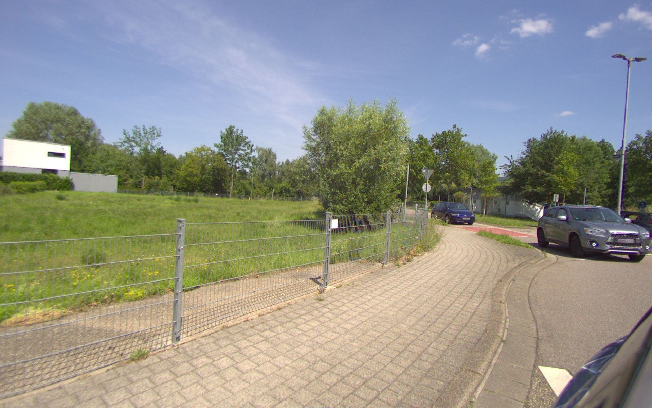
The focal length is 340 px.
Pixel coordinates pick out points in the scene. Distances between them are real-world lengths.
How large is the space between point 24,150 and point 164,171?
27479mm

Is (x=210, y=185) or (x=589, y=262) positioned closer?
(x=589, y=262)

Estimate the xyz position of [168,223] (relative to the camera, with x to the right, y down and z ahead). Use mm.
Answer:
(-8236, 1231, 18133)

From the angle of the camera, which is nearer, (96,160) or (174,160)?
(96,160)

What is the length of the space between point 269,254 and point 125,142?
7071 cm

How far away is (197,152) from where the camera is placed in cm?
6548

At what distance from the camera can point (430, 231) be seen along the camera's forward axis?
947cm

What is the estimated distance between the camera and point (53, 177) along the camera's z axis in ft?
157

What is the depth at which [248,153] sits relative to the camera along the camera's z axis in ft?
226

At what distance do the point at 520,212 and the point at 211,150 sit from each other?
52556mm

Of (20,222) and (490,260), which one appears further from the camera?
(20,222)

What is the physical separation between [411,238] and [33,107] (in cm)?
8239

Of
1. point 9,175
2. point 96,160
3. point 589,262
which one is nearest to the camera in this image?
point 589,262

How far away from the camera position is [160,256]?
8971mm

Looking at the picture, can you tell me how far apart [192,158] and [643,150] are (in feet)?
205

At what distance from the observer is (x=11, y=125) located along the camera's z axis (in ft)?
205

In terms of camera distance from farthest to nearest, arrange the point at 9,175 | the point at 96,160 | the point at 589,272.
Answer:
the point at 96,160 → the point at 9,175 → the point at 589,272

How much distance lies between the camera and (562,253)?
35.5 feet

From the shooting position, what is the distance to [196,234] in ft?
51.3

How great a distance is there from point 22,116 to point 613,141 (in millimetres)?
112649

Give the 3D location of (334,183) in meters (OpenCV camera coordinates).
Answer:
(0.82, -1.05, 21.48)

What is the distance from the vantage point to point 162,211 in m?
26.8

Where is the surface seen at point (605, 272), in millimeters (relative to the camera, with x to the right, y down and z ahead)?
(6187, 1522, 7354)
